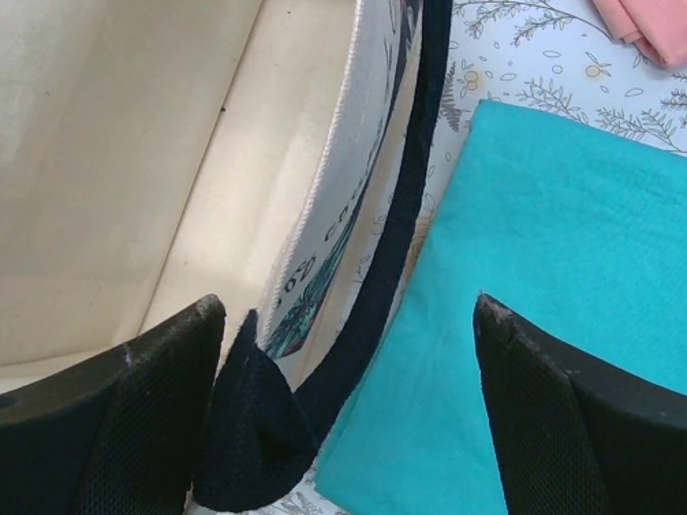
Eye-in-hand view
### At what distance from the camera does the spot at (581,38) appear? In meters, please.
0.347 m

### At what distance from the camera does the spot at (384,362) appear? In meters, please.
0.331 m

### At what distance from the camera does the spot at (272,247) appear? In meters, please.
0.375 m

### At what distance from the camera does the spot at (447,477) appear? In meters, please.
0.315 m

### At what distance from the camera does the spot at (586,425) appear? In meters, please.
0.076 m

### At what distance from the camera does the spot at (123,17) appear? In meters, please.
0.272 m

